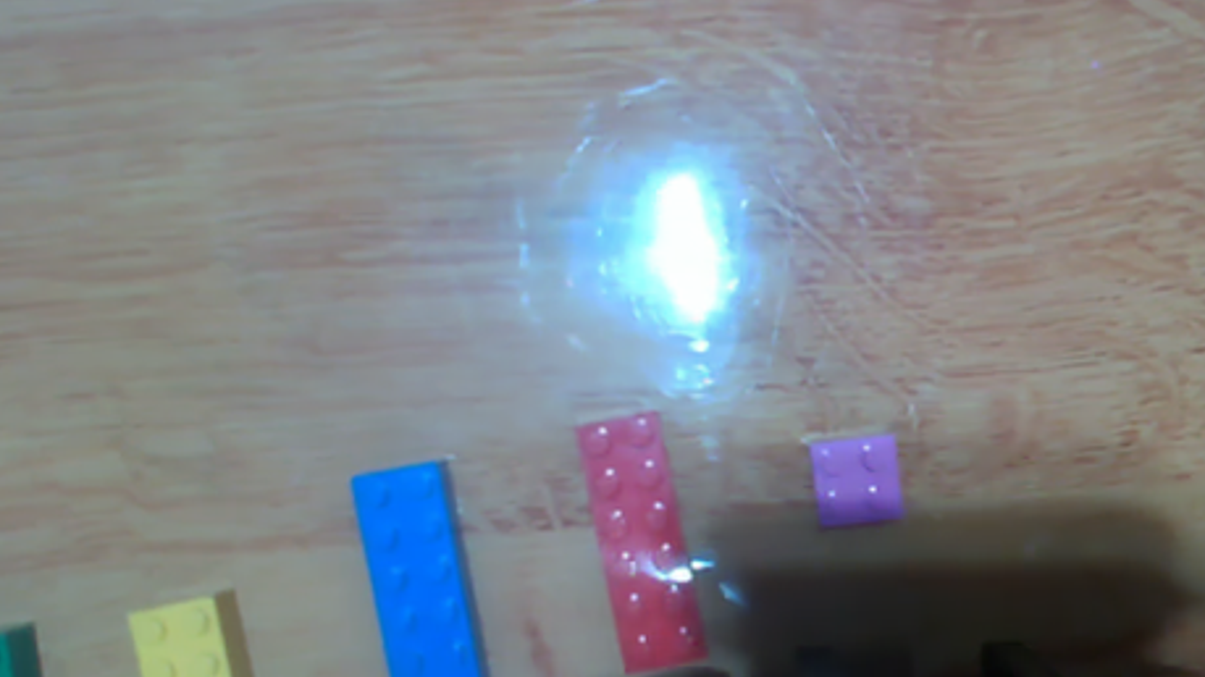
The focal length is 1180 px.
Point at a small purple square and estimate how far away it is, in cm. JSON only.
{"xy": [857, 481], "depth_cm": 22.7}
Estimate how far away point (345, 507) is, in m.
0.230
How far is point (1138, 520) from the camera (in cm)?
23.4
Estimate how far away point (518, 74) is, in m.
0.228
